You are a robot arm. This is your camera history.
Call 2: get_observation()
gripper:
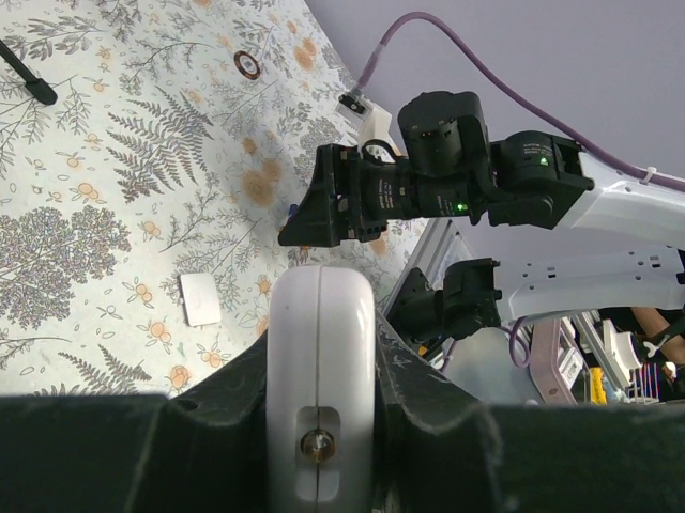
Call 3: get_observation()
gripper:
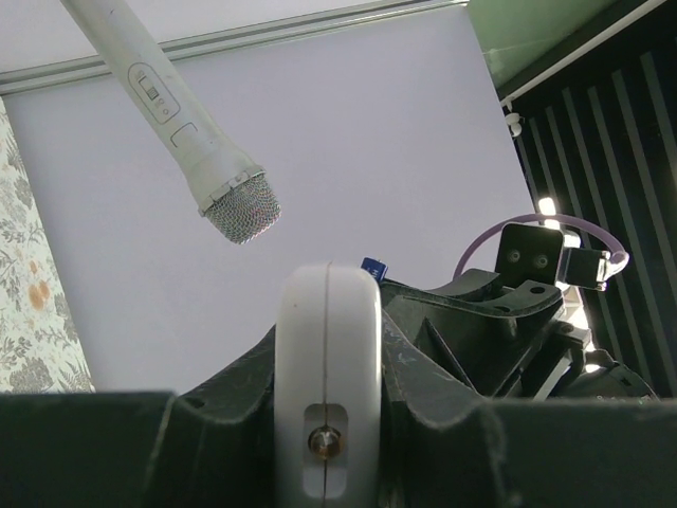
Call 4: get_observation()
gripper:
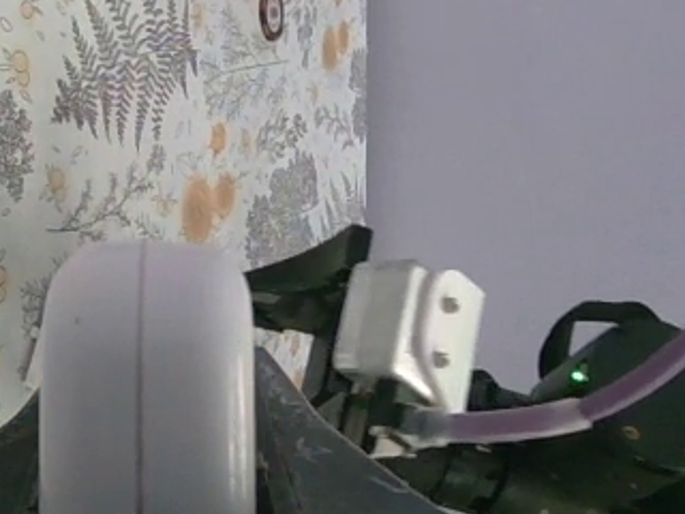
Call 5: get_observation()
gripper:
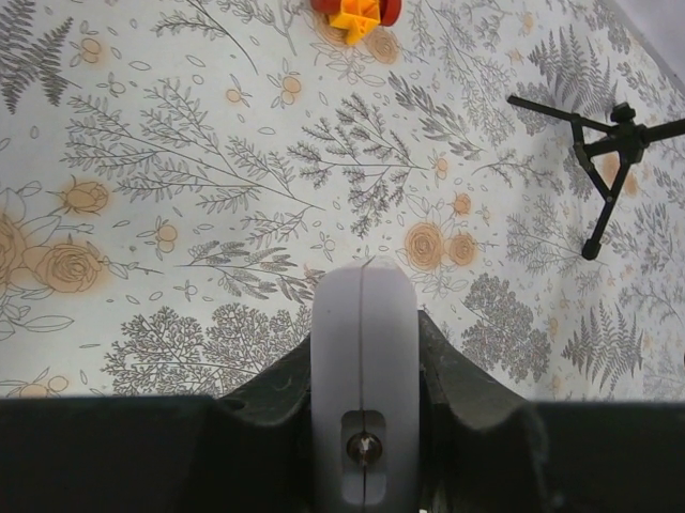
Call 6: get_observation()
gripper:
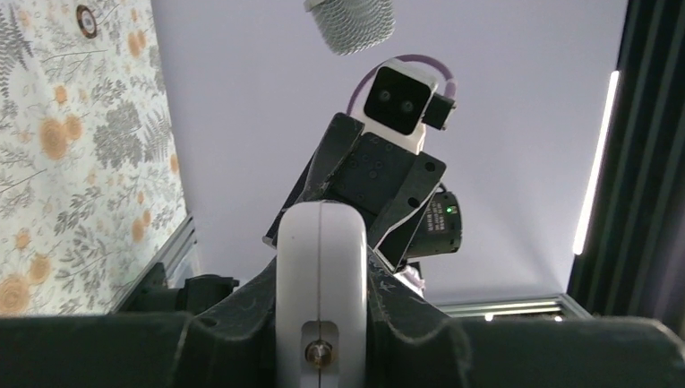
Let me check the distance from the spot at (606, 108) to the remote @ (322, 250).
39.5 inches
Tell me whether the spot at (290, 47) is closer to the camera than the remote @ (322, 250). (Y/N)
N
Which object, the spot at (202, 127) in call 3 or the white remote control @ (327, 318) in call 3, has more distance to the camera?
the spot at (202, 127) in call 3
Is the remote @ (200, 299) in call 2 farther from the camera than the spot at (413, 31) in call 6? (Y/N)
N
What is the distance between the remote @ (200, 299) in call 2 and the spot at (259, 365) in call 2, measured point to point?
13.8 inches
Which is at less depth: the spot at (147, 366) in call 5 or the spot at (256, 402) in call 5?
the spot at (256, 402) in call 5
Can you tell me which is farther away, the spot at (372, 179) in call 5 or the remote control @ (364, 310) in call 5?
the spot at (372, 179) in call 5
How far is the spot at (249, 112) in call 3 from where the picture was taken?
35.1 inches
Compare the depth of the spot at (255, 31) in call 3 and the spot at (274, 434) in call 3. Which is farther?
the spot at (255, 31) in call 3
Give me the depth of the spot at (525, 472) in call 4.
14.9 inches
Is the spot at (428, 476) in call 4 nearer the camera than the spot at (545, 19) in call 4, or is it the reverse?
the spot at (428, 476) in call 4
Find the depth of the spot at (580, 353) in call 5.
18.1 inches
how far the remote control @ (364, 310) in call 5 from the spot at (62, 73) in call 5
10.6 inches
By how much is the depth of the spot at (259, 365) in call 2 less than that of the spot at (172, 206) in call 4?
17.4 inches
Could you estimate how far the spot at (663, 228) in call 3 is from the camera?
79.8 inches
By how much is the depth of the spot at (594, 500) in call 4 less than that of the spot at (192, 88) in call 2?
5.7 inches
